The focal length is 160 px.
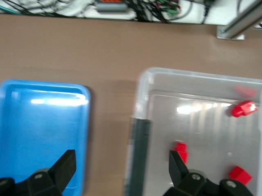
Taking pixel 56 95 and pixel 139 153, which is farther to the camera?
pixel 56 95

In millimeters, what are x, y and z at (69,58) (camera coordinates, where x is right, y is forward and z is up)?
(-189, 476, 123)

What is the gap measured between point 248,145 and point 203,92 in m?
0.219

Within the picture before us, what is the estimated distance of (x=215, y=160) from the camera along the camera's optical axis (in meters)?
0.461

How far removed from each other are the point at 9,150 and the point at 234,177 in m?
0.656

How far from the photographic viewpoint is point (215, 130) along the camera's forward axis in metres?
0.462

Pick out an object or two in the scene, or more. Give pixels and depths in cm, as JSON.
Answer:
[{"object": "blue tray", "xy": [40, 122], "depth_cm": 47.2}, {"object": "box", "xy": [140, 87], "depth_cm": 32.0}, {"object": "red block", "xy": [180, 149], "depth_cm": 43.1}]

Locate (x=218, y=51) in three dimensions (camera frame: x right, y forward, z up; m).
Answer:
(0.261, 0.475, 0.144)

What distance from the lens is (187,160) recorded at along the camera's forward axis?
0.461 m

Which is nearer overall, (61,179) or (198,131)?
(61,179)

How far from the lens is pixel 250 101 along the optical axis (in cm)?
43.2

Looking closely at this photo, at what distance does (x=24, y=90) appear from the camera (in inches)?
18.68

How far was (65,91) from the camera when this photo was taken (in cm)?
47.0

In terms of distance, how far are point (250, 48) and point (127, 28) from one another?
0.376 m

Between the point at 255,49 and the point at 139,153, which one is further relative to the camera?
the point at 255,49

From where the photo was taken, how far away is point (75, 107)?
1.547 ft

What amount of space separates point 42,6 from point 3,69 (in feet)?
0.748

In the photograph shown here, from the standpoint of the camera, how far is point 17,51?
478mm
